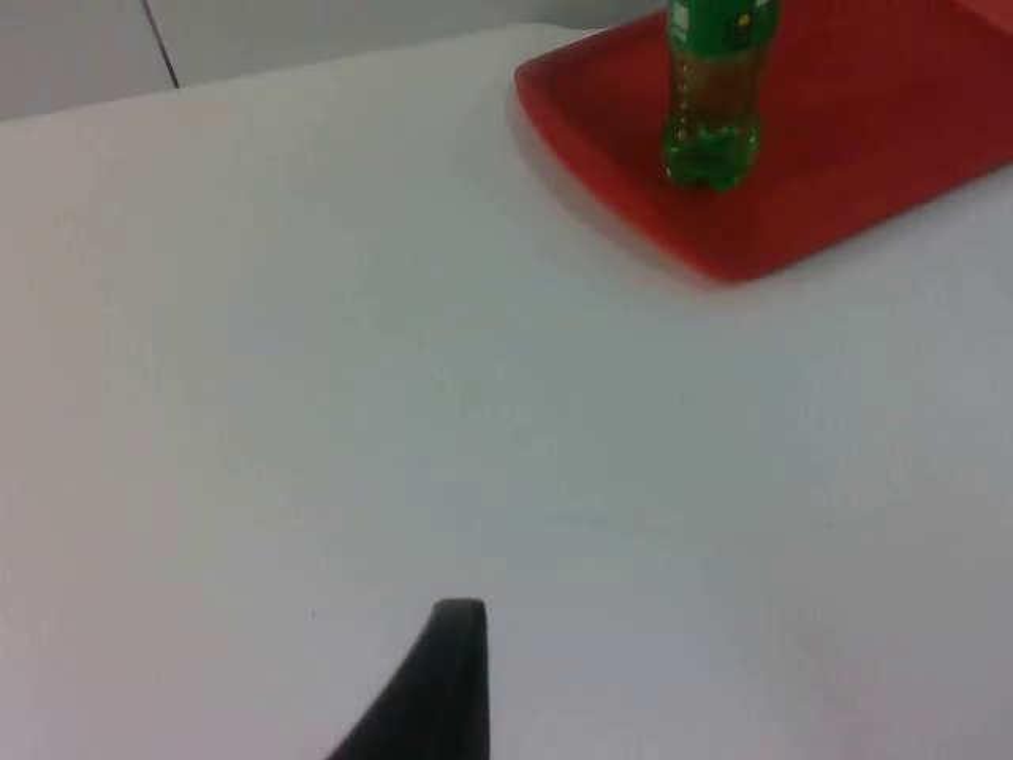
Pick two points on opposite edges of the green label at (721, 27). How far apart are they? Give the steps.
Physical span ≈ 5.7 cm
Endpoints: (668, 27), (774, 27)
Apparent span = 774 - 668 = 106 px
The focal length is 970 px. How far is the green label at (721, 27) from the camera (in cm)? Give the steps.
Distance from the camera = focal length * physical span / apparent span = 970 * 5.7 / 106 = 52.2 cm
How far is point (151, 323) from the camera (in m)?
0.57
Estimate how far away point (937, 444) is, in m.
0.48
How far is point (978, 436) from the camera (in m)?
0.48
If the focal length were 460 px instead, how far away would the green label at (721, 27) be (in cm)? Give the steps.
Distance from the camera = focal length * physical span / apparent span = 460 * 5.7 / 106 = 24.7 cm
